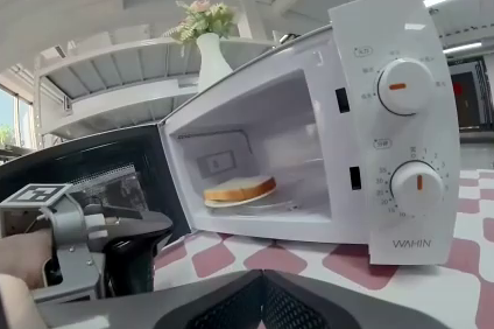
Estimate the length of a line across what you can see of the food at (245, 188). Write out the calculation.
Actual size: about 14.6 cm
Endpoints: (204, 193), (275, 185)
Apparent size = sqrt((275 - 204)^2 + (193 - 185)^2) = 71 px
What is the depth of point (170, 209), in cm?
32.5
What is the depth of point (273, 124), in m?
0.483
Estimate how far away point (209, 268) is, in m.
0.243
